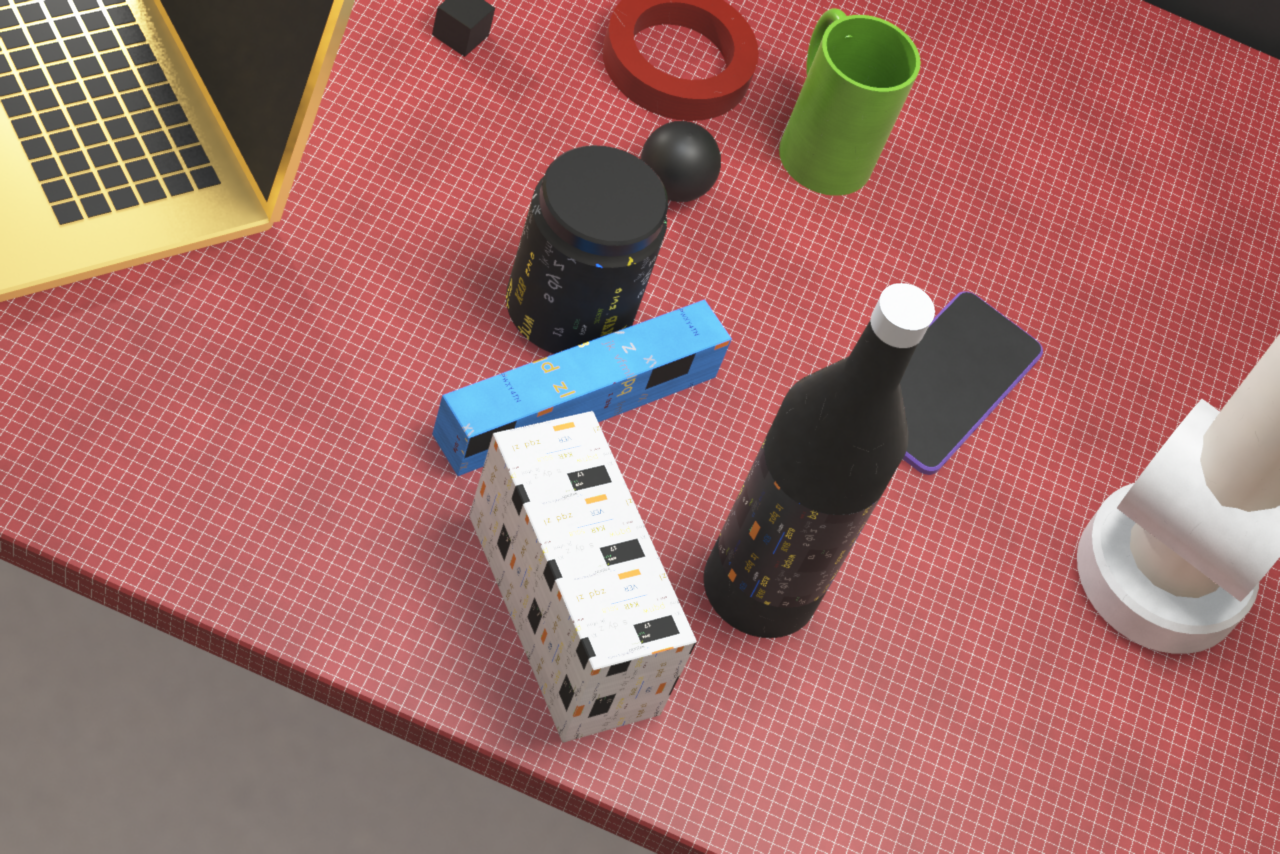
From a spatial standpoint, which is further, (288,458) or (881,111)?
(881,111)

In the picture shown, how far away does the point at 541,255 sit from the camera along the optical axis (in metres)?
1.45

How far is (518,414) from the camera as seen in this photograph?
1.43m

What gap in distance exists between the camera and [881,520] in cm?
149.9

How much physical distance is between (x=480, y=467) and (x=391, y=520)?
0.233 feet

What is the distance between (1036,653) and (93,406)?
618 millimetres

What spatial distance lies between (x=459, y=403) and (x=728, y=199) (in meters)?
0.31

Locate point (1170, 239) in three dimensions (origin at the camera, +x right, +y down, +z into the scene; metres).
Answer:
(0.395, -0.140, 1.698)

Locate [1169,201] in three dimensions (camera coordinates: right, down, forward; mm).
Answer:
(399, -170, 1720)

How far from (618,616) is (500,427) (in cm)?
17.6

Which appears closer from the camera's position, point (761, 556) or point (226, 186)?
point (761, 556)

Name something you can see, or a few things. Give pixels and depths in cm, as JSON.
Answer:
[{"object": "box", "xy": [579, 576], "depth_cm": 131.3}, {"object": "mug", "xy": [845, 110], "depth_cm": 157.7}]

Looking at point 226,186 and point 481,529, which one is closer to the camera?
point 481,529

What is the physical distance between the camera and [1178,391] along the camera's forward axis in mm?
1617

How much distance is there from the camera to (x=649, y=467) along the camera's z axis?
4.865 feet

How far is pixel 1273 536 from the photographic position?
1389mm

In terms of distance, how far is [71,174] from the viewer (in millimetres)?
1498

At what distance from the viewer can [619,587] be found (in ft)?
4.31
